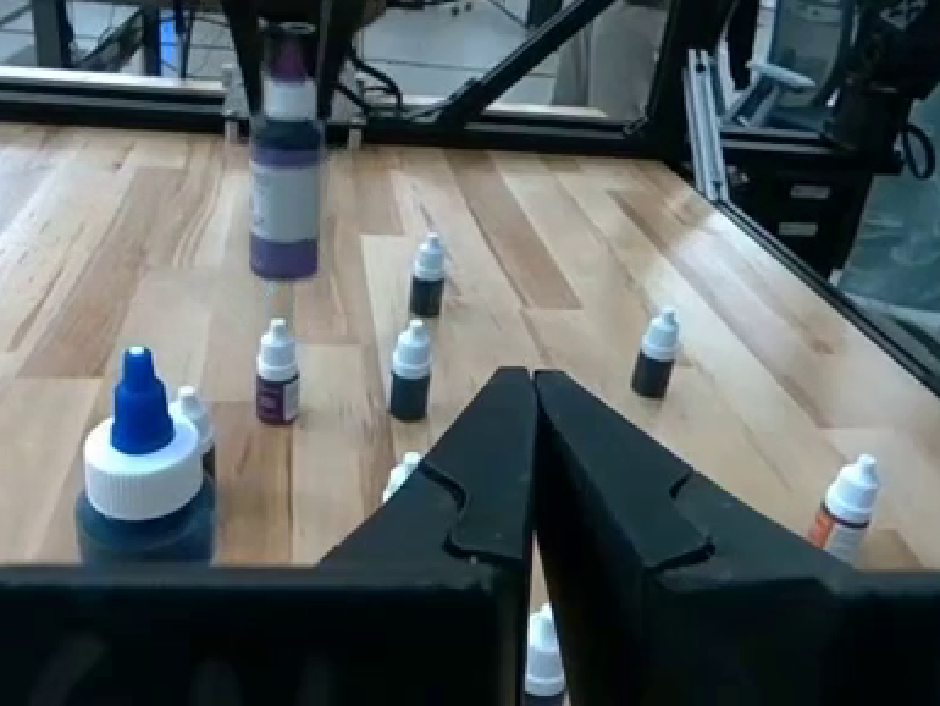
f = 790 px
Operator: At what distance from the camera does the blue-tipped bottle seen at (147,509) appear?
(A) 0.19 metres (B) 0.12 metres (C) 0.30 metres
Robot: (A)
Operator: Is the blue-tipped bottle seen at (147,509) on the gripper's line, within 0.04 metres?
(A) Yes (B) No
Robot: (B)
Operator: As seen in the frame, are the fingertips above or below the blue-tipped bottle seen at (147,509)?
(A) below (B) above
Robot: (B)
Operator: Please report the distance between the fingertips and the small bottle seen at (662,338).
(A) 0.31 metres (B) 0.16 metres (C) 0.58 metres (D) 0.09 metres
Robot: (A)
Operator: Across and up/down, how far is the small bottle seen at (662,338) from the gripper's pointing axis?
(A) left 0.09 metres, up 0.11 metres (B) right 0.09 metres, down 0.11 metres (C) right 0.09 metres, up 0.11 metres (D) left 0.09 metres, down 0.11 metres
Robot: (B)
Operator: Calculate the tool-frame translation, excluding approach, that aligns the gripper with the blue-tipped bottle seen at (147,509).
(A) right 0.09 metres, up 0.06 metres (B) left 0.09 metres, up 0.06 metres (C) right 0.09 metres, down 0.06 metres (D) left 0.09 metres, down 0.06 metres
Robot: (D)
